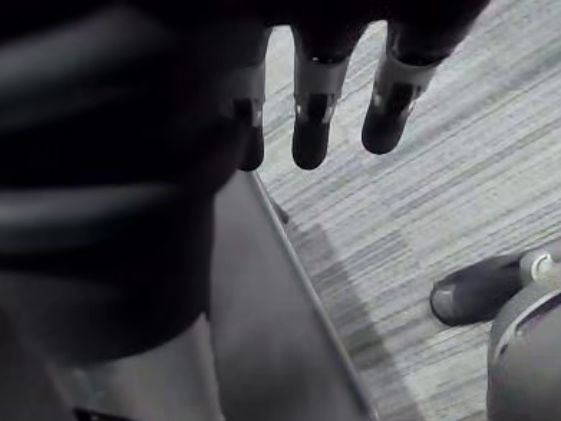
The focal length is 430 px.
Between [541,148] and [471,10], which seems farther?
[541,148]

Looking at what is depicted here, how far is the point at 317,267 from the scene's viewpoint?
2.165ft

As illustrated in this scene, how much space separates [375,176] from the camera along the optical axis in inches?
26.36

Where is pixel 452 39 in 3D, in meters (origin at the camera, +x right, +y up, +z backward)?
(0.033, 0.032, -0.091)

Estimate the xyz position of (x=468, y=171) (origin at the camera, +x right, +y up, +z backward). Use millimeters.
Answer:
(254, 50, -627)

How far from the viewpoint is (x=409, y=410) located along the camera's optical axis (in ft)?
1.857

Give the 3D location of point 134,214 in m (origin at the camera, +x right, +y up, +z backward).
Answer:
(-0.018, 0.000, -0.051)

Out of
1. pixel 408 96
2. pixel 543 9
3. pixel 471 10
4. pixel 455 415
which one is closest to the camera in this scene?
pixel 471 10

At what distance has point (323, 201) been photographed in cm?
68.6

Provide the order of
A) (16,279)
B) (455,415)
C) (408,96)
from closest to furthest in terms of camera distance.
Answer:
(16,279)
(408,96)
(455,415)

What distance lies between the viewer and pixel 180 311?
6.3cm

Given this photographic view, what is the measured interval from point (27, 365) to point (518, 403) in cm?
13.9

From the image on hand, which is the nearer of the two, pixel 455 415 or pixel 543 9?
pixel 455 415

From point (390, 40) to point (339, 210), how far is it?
0.563 metres

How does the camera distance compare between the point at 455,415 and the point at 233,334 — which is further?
the point at 455,415

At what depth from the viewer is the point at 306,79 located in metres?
0.145

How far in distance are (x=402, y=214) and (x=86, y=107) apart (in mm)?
626

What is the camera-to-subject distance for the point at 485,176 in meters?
0.618

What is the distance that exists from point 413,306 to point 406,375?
0.309 feet

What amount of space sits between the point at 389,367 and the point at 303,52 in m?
0.547

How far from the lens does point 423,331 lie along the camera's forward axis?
1.931ft

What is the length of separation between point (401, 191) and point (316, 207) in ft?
0.410

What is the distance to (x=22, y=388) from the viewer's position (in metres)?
0.090
